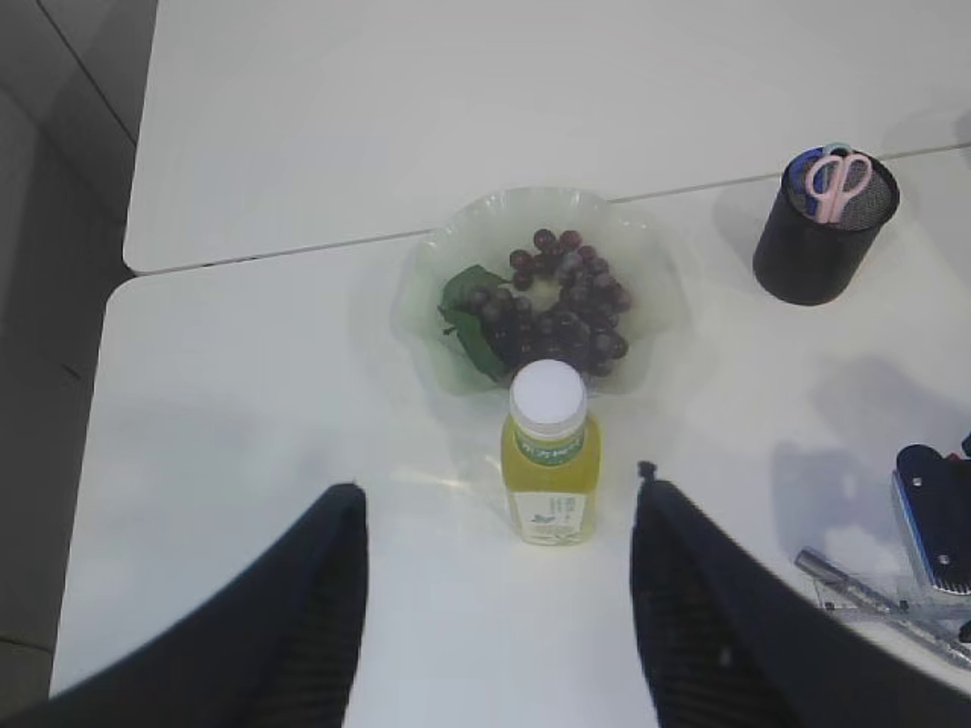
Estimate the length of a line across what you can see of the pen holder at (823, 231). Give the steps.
True size ≈ 7.6 cm
Edges: (773, 201), (867, 248)
Size in pixels = sqrt((867 - 773)^2 + (248 - 201)^2) = 105 px
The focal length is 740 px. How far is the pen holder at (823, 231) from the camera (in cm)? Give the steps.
Depth = focal length * true size / size in pixels = 740 * 7.6 / 105 = 53.6 cm
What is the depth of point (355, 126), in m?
0.788
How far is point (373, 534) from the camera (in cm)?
56.8
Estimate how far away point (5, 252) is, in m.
1.085
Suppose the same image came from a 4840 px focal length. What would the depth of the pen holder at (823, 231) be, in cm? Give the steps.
Depth = focal length * true size / size in pixels = 4840 * 7.6 / 105 = 350.3 cm
